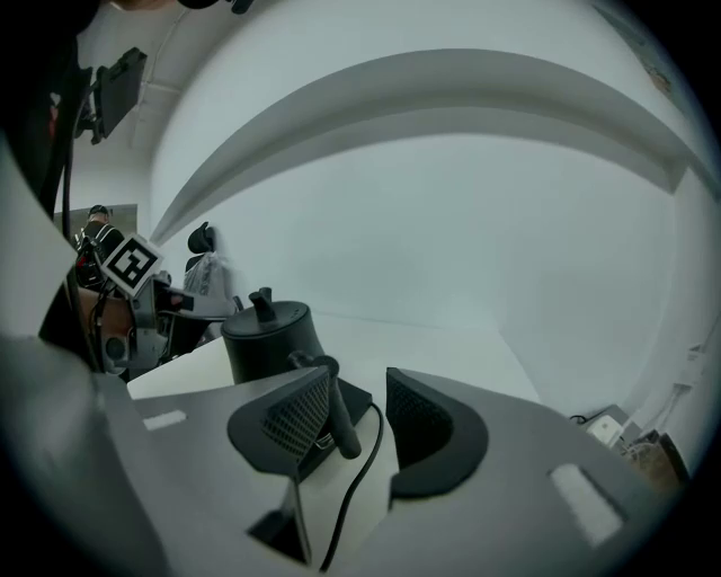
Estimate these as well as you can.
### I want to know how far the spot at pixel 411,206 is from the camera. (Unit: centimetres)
43.4 centimetres

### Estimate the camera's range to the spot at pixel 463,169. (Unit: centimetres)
35.5 centimetres

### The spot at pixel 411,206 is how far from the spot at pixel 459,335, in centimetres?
38.5 centimetres

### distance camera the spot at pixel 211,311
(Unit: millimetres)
191 millimetres

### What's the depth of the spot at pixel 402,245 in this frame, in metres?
0.470 metres

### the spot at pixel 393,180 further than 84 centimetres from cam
No

